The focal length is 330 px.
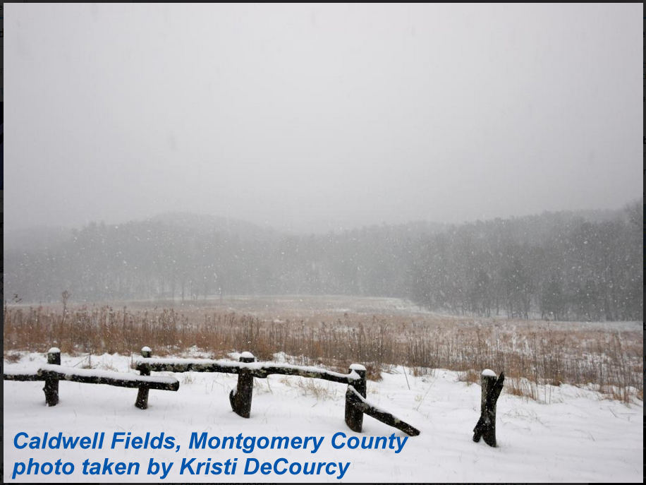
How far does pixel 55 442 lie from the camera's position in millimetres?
3424

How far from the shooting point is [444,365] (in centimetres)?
1080

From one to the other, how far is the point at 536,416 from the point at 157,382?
6.51m

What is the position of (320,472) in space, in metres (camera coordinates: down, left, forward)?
(2.35, 0.03, 3.39)

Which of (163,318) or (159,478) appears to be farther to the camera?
(163,318)

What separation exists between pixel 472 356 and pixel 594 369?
11.8 ft

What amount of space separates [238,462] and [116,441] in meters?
1.33

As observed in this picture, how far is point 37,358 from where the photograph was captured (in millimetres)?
8477

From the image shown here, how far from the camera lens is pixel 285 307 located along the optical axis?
149ft

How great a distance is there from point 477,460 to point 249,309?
39278mm

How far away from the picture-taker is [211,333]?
41.4 feet

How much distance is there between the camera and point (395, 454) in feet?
12.9

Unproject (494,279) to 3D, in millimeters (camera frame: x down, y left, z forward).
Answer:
(5998, -27970, 54344)

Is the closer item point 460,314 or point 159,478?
point 159,478

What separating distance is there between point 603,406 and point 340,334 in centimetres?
886

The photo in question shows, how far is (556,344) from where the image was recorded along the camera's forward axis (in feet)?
54.1

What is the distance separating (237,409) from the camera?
4656 mm

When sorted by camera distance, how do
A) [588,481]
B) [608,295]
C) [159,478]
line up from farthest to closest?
[608,295] > [588,481] > [159,478]

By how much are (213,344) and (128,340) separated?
8.55 ft

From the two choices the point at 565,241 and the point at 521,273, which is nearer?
the point at 521,273

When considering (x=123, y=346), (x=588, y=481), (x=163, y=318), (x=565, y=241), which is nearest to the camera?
(x=588, y=481)

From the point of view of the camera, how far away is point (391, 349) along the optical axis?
11828 mm

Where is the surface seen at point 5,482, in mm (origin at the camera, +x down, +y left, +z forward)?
(2003, 2648, 2775)
